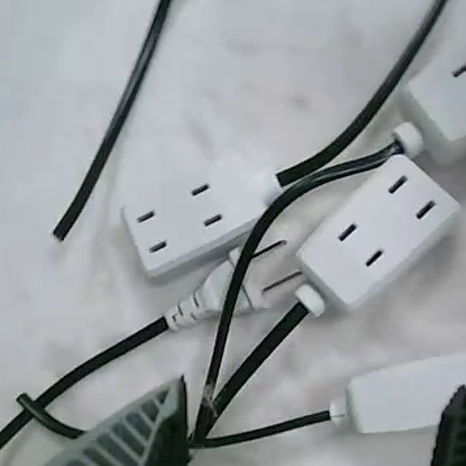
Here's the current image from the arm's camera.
The small white plug at (405, 397) lies at roughly 18 centimeters from the camera.
The white outlet at (182, 222) lies at roughly 21 centimeters from the camera.
Judging from the image, the white outlet at (182, 222) is about 6 centimeters long.
Measured across, the white outlet at (182, 222) comes to 3 centimeters.
